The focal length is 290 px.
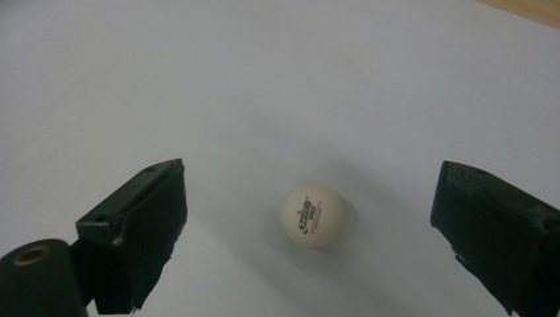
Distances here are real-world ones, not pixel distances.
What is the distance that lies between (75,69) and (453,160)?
0.344 metres

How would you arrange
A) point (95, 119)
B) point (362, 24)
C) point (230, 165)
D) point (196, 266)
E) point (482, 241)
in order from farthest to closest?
point (362, 24) > point (95, 119) > point (230, 165) > point (196, 266) > point (482, 241)

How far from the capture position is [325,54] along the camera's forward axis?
27.1cm

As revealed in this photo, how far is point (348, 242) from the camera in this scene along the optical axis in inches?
7.68

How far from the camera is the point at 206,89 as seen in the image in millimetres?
257

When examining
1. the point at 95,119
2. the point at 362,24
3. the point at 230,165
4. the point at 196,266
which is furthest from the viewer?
the point at 362,24

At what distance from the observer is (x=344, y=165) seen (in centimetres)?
22.0

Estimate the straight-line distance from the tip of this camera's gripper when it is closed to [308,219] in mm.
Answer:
60

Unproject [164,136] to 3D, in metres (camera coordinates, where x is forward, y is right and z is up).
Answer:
(0.236, -0.095, 0.018)

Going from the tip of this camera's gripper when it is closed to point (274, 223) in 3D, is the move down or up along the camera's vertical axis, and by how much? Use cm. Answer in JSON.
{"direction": "down", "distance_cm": 4.0}

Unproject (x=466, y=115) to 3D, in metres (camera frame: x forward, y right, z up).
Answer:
(0.236, 0.155, 0.035)

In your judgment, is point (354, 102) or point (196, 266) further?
point (354, 102)

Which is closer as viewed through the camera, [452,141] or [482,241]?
[482,241]

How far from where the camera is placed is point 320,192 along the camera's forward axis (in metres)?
0.171

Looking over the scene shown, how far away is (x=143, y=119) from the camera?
0.244 meters

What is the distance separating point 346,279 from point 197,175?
13.0 cm

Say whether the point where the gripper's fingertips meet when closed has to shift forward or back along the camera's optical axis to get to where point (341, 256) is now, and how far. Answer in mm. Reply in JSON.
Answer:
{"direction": "forward", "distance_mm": 79}

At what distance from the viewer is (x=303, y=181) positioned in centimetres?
21.5

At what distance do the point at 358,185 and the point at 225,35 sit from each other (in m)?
0.197

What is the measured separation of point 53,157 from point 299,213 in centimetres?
20.7

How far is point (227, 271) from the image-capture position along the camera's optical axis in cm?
18.9

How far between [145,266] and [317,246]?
120 mm

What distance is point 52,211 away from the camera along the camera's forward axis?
210 millimetres

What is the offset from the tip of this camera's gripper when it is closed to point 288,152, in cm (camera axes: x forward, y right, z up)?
(11.4, -0.2, 1.1)

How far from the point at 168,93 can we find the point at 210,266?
0.508 feet

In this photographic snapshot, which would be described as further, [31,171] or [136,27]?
[136,27]

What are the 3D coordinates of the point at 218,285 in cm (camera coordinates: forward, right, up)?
(18.5, -3.9, -8.3)
